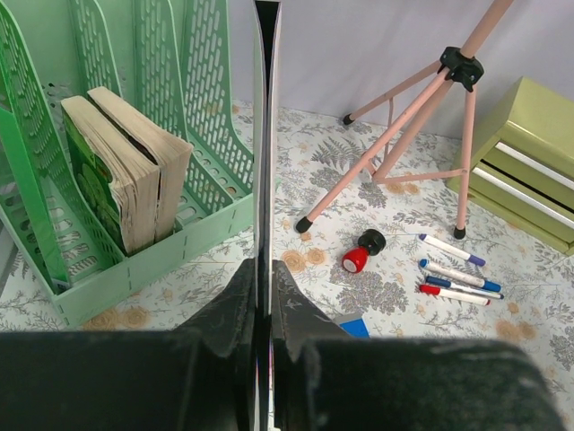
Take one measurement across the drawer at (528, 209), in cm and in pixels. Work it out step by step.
Real span ≈ 5.7 cm
Endpoints: (524, 218), (538, 193)
Apparent span = √((538 − 524)² + (218 − 193)²) = 29 px
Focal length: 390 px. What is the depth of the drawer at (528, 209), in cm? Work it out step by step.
Depth = focal length × real span / apparent span = 390 × 5.7 / 29 = 76.7 cm
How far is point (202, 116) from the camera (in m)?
0.640
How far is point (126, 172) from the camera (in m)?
0.361
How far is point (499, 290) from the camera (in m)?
0.647
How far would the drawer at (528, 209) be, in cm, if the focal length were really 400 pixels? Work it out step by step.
Depth = focal length × real span / apparent span = 400 × 5.7 / 29 = 78.6 cm
